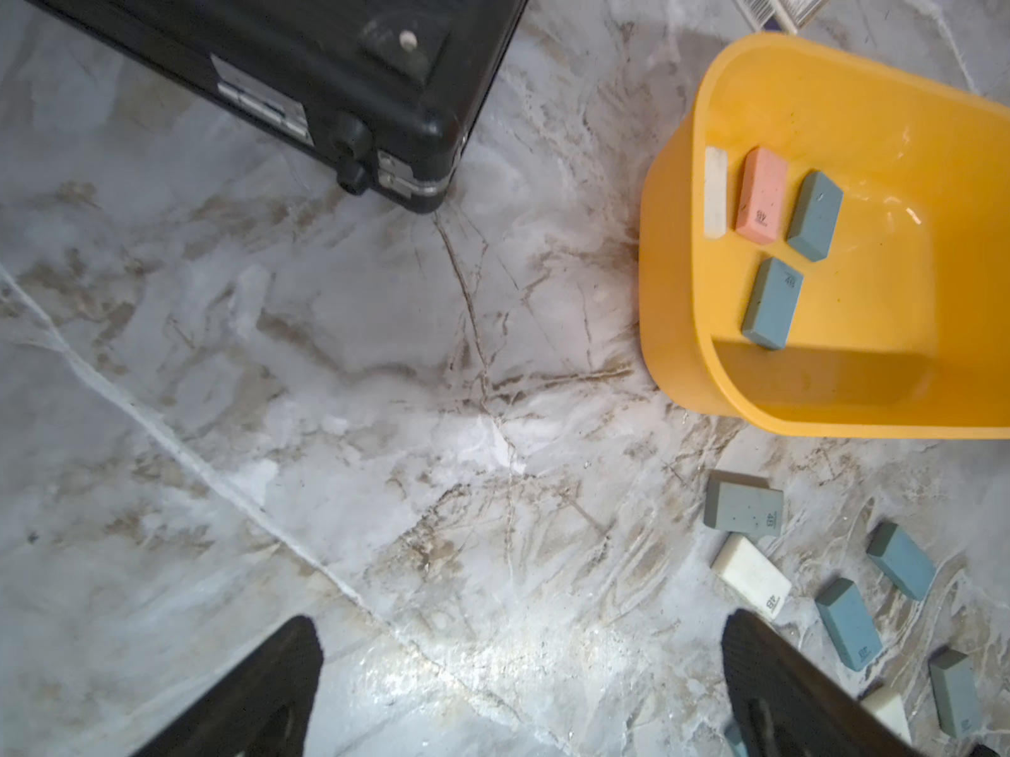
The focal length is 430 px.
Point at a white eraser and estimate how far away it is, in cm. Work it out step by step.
Pixel: (745, 569)
Endpoints: (722, 547), (783, 602)
Size in pixels = √((783 − 722)² + (602 − 547)²) = 82 px
True size ≈ 4.6 cm
Distance from the camera = focal length × true size / size in pixels = 430 × 4.6 / 82 = 24.1 cm
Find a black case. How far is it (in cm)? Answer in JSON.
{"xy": [366, 80], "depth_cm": 14.1}
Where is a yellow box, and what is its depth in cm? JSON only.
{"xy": [930, 348], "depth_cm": 28.0}
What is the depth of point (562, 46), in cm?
22.9
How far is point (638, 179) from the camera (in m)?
0.238
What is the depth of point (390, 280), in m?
0.200
